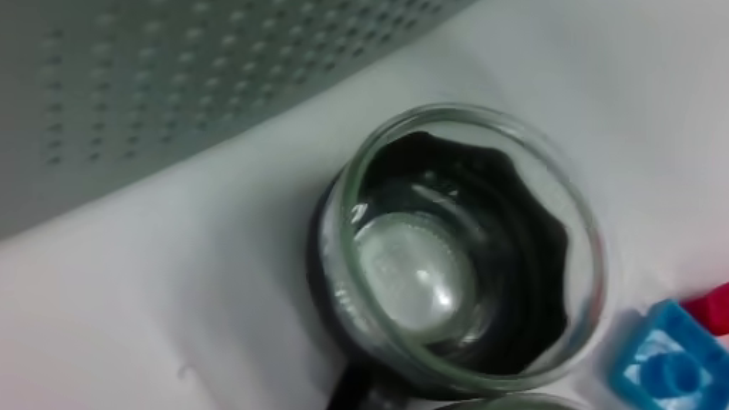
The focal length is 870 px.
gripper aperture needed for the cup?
Approx. 8.4 cm
